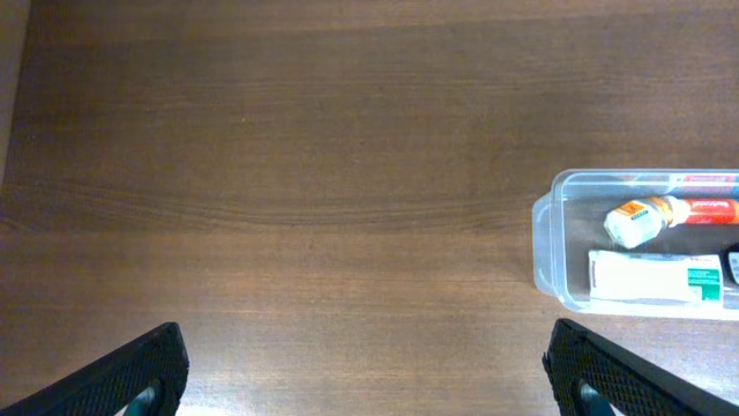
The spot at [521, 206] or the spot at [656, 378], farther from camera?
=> the spot at [521, 206]
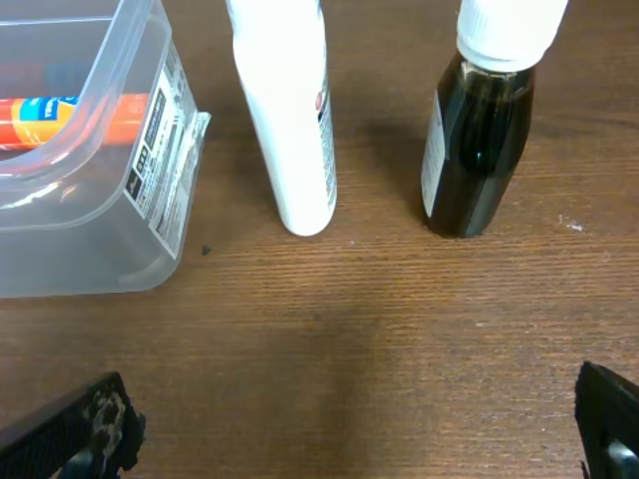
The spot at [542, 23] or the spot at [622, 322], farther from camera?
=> the spot at [622, 322]
